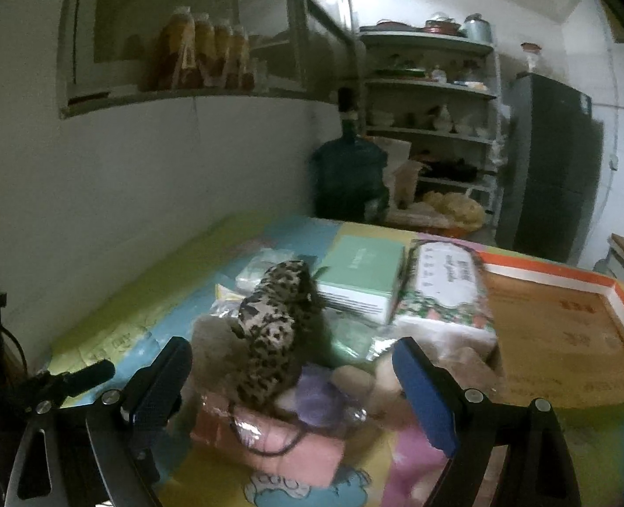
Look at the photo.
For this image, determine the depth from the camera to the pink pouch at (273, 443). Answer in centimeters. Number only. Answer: 12.1
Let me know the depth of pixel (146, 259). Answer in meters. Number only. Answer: 0.366
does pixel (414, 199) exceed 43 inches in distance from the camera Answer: yep
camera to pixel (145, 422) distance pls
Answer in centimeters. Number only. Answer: 5.7
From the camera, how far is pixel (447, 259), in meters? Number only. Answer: 0.235
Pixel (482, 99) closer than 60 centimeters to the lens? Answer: nope
